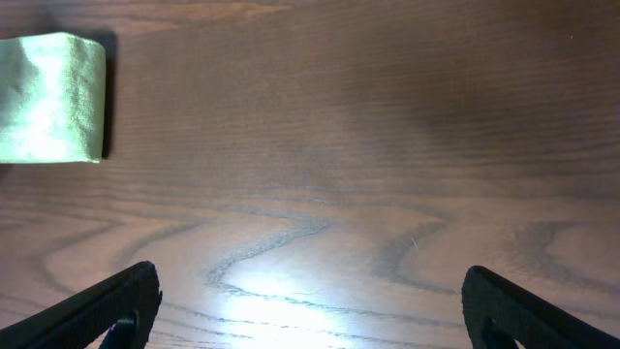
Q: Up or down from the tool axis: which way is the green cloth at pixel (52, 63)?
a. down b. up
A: b
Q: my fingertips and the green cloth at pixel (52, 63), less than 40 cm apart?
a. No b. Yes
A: b
